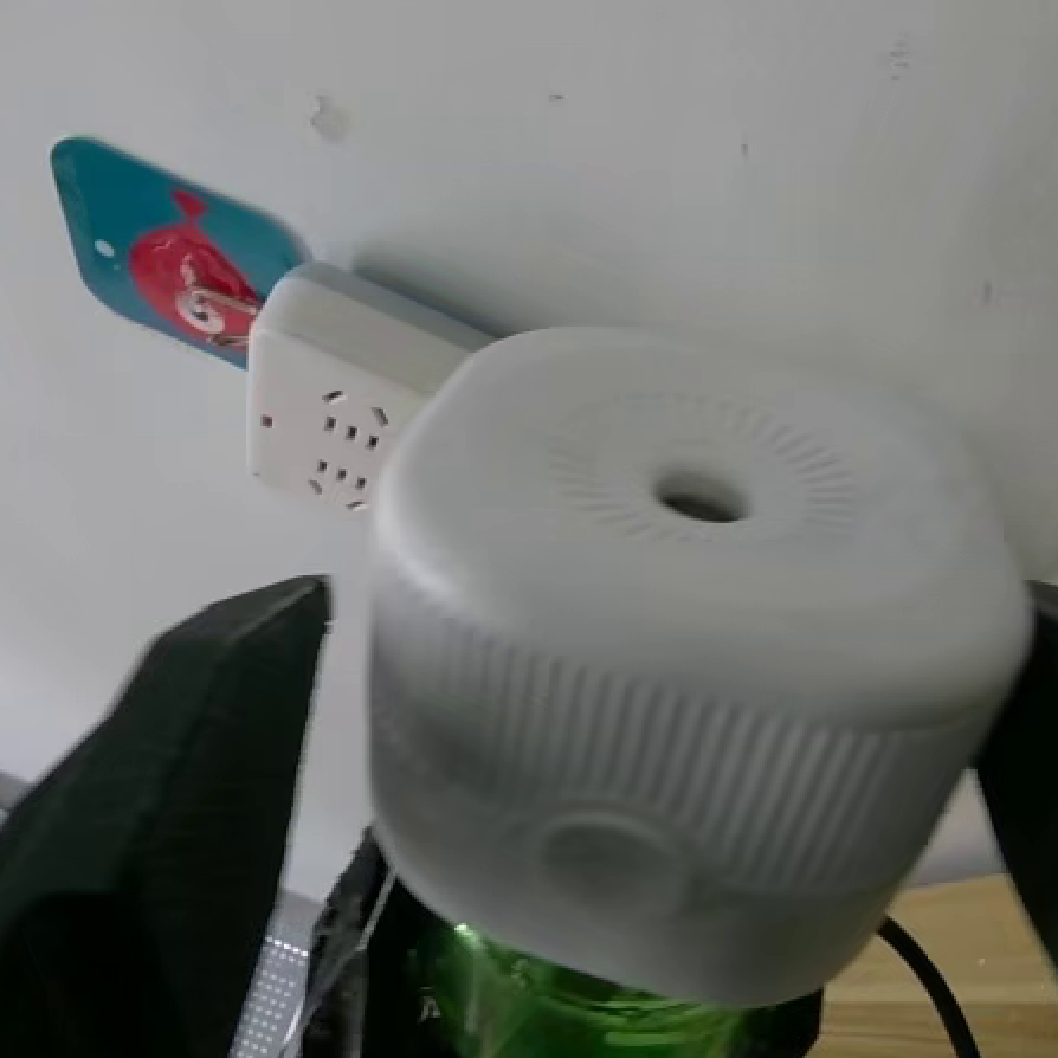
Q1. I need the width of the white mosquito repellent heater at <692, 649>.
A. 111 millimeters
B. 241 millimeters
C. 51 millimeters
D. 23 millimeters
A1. C

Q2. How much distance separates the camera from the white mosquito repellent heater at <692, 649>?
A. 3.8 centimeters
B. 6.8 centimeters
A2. B

